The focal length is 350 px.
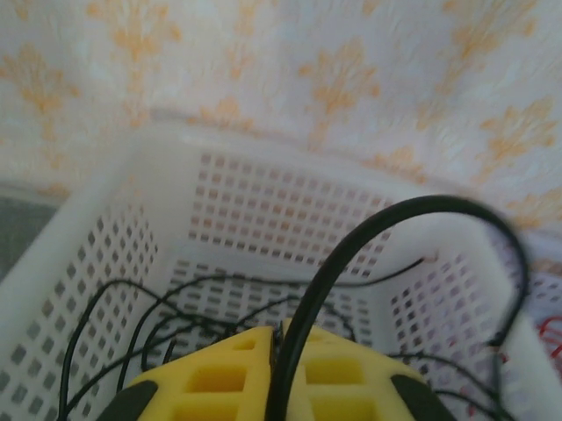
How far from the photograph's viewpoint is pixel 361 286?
0.31 m

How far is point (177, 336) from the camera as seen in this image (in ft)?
0.76

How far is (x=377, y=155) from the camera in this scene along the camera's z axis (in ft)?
0.92

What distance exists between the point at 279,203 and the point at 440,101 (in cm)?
13.9

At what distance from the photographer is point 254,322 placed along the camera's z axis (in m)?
0.26

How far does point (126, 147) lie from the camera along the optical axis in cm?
21.6

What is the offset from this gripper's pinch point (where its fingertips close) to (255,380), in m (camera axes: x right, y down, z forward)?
(-0.005, -0.004, -0.031)

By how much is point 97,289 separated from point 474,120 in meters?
0.28

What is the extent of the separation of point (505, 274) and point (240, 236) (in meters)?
0.19

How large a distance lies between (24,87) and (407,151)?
30.0 centimetres

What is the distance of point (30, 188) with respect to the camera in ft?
1.06

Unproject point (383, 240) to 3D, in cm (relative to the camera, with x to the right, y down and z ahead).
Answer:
(8.9, 2.5, 28.9)

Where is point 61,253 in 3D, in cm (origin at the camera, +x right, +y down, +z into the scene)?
(-10.1, 2.0, 16.0)

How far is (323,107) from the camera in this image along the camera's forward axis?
0.26 metres

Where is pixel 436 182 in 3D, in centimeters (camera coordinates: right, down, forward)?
(13.8, -2.5, 29.6)

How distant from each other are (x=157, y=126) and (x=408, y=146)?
19.1 centimetres

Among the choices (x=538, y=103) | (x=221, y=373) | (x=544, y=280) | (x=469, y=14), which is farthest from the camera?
(x=544, y=280)

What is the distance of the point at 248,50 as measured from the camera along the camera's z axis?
0.23 metres

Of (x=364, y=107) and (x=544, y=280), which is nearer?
(x=364, y=107)

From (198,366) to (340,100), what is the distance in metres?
0.22

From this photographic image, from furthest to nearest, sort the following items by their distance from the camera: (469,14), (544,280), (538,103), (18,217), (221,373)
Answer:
(544,280) > (18,217) > (538,103) > (469,14) > (221,373)

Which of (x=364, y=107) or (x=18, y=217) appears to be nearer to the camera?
(x=364, y=107)

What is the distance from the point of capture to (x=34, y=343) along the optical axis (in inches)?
5.78

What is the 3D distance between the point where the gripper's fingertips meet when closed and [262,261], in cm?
20.6

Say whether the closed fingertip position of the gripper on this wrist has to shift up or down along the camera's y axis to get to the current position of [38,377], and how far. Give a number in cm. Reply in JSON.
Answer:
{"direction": "down", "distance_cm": 3.9}

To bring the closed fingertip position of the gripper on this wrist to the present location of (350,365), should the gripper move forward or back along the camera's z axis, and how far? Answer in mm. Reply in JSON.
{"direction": "back", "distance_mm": 24}

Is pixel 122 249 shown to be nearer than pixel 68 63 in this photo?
Yes
